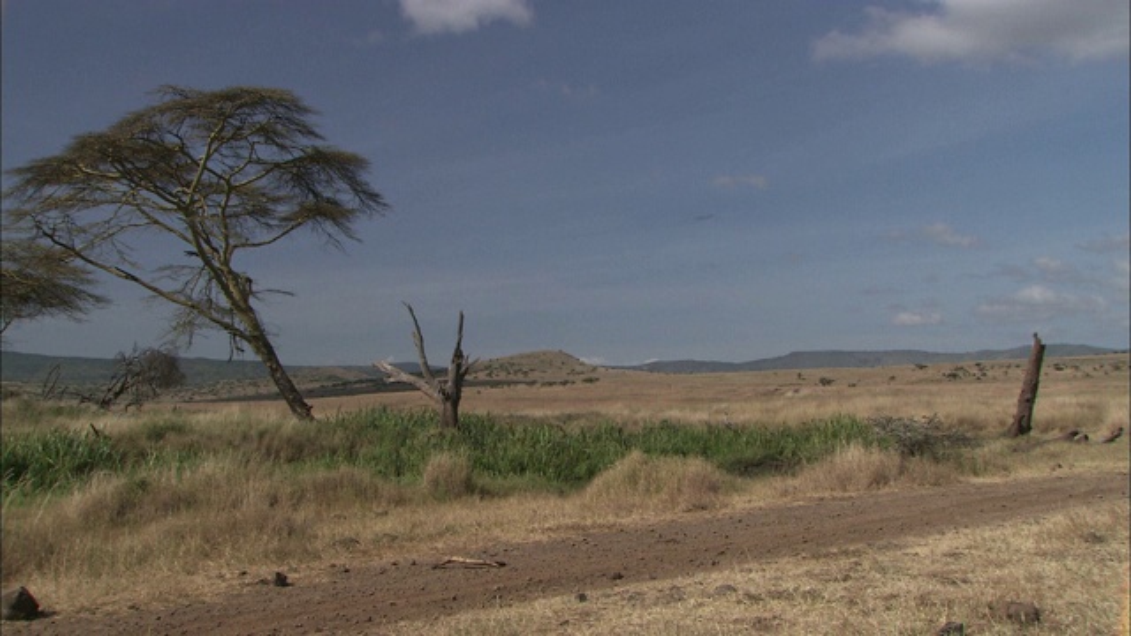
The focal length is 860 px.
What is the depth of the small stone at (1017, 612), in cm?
573.0
